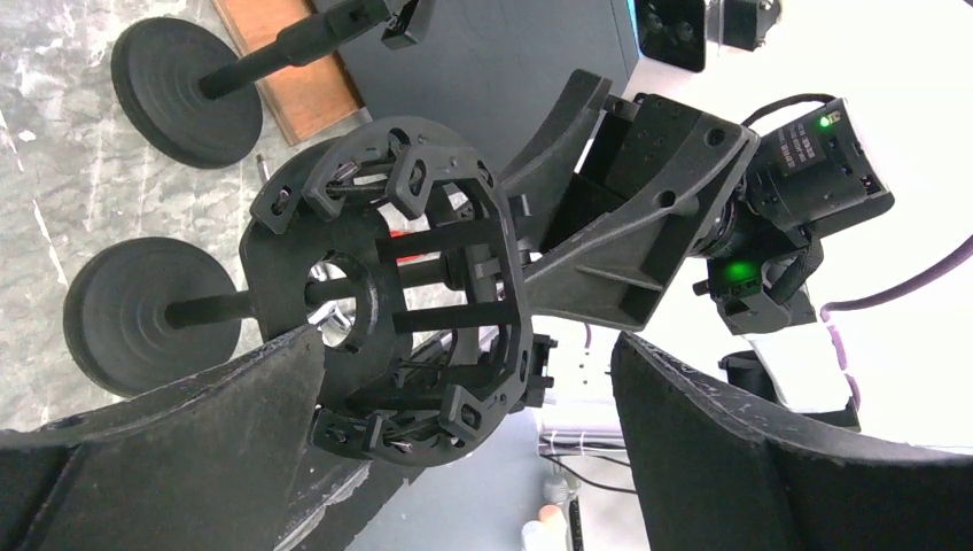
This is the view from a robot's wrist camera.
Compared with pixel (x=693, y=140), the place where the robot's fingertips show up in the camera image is lower.
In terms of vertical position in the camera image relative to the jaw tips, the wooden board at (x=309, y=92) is further up.
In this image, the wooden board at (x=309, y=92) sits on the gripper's left.
